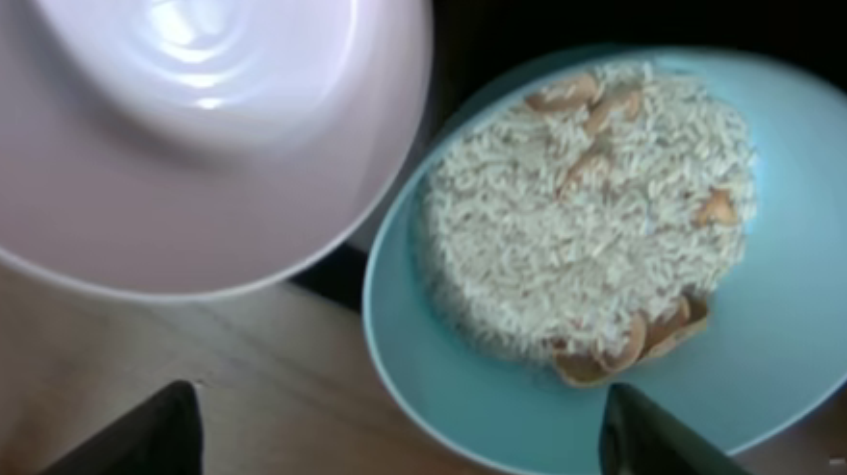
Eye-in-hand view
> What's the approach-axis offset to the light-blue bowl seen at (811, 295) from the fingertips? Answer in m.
0.068
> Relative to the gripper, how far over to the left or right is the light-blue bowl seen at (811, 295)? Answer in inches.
4.3 right
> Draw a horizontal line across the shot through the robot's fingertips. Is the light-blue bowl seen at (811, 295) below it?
no
